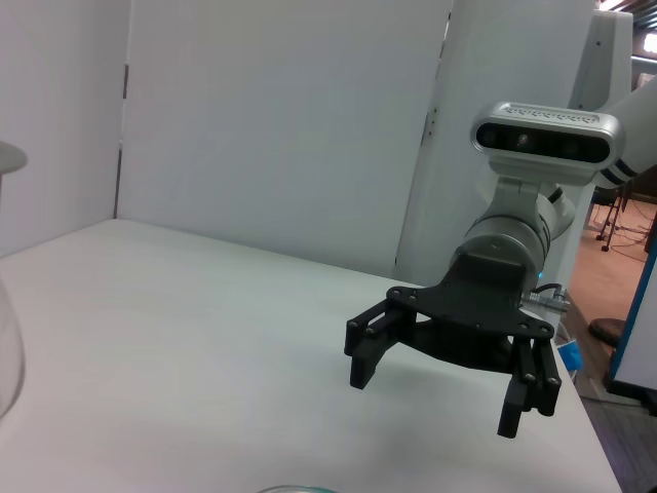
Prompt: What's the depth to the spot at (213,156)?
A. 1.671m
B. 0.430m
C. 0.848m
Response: C. 0.848m

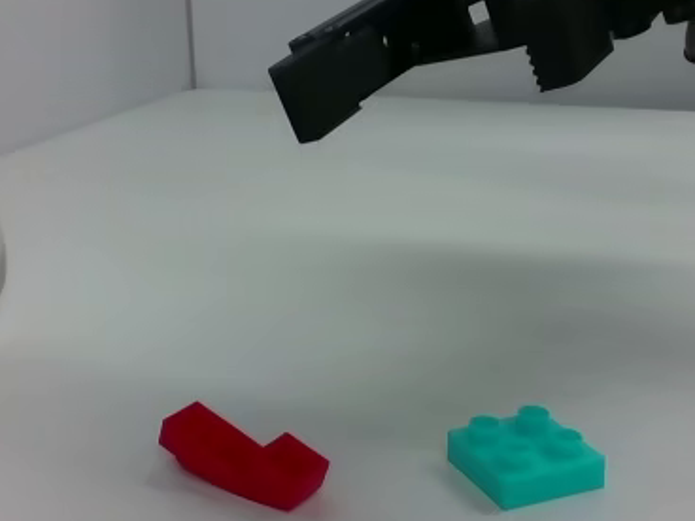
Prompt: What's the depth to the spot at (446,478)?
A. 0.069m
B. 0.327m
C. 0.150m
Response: B. 0.327m

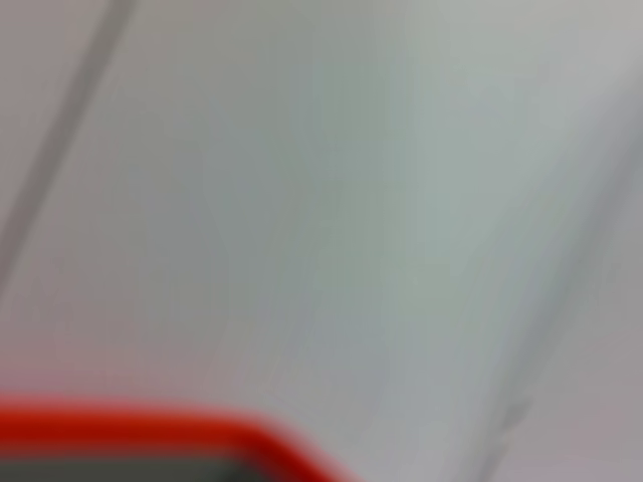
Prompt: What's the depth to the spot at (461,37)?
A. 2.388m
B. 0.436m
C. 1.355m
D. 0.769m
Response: B. 0.436m

